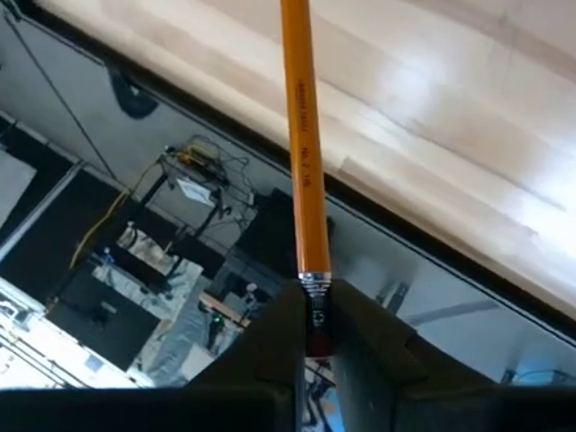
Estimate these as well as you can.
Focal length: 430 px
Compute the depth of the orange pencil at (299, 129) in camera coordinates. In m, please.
about 0.10 m
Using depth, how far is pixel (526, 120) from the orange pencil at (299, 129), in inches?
about 8 in
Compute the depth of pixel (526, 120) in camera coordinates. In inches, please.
about 10 in
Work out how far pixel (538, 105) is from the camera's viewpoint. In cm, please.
about 25 cm
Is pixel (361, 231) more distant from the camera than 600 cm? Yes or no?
no
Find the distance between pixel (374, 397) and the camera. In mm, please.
about 64 mm
